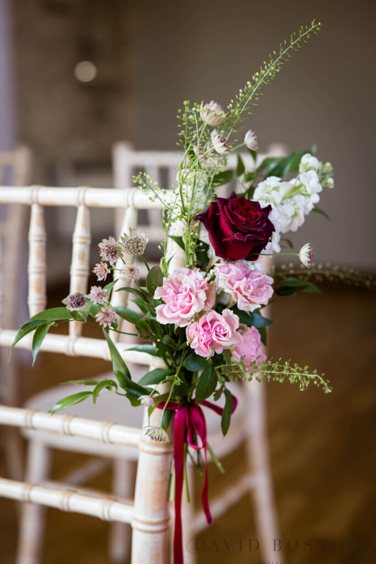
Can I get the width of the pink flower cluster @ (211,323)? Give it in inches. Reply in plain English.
Something like 3.9 in.

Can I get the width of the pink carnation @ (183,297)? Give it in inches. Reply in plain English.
Something like 2.2 in.

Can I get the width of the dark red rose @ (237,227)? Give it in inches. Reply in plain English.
Something like 2.4 in.

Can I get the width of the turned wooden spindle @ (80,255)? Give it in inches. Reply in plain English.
Something like 0.7 in.

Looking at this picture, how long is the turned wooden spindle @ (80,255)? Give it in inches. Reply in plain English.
It's about 6.2 in long.

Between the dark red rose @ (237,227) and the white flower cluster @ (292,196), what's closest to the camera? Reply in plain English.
Looks like the dark red rose.

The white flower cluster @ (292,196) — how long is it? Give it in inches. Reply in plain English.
I'd put the white flower cluster @ (292,196) at 4.1 in.

